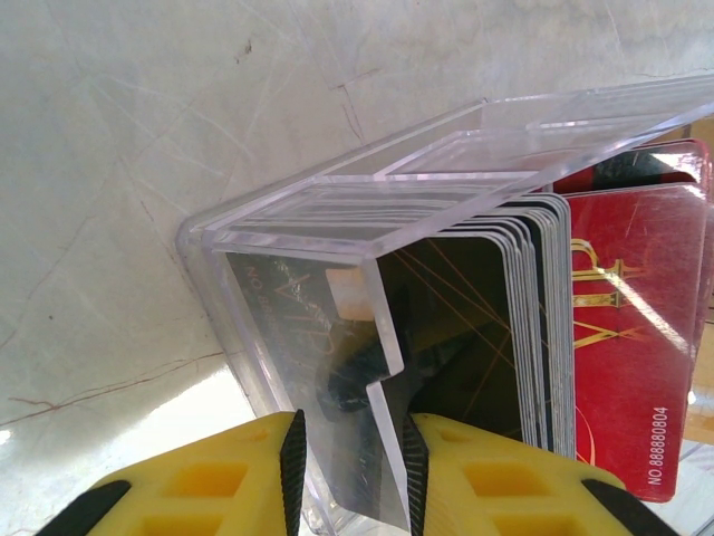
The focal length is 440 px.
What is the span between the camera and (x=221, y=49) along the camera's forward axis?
3.40 inches

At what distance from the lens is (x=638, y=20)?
0.160 meters

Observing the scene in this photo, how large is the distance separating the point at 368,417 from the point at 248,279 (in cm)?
3.8

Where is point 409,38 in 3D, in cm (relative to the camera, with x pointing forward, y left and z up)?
(10.9, -1.5, 5.8)

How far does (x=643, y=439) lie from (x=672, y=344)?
0.093 ft

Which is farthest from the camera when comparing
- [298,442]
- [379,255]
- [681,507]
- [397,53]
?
[681,507]

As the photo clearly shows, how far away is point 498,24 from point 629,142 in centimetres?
6.8

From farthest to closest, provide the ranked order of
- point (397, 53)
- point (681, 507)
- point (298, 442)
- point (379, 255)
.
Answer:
point (681, 507) > point (397, 53) > point (298, 442) > point (379, 255)

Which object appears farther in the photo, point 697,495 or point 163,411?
point 697,495

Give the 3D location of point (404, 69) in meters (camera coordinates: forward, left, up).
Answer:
(0.111, -0.014, 0.051)

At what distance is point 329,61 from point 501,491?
9.3 cm

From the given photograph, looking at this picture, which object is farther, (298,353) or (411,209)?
(298,353)

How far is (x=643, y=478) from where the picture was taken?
10.8 cm

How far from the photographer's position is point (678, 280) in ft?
0.271

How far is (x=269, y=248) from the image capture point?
0.076m

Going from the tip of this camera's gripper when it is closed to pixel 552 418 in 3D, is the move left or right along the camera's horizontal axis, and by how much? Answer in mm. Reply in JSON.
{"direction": "right", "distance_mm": 36}

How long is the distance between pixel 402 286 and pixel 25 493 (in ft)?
0.287

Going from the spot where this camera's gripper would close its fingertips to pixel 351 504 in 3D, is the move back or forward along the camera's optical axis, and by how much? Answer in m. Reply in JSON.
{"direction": "forward", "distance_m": 0.023}

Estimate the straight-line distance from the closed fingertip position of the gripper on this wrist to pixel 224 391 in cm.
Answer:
3.5

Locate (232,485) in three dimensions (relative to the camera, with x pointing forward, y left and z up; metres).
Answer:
(0.069, 0.019, -0.034)

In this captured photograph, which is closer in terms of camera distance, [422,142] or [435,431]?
[435,431]

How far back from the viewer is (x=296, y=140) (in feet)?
0.328

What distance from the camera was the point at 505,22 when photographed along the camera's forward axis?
0.125 meters

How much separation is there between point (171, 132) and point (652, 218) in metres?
0.092

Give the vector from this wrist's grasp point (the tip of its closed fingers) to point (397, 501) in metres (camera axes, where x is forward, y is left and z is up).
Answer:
(0.004, -0.010, -0.016)

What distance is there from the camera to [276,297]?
8.8 cm

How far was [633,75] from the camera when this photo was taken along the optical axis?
16.7 cm
